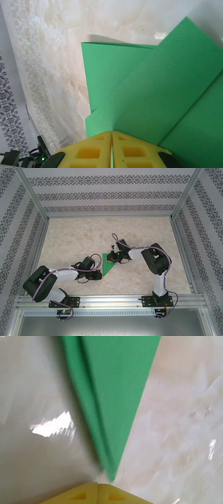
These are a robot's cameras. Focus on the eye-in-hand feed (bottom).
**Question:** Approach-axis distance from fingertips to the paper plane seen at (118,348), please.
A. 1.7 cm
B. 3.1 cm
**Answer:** A

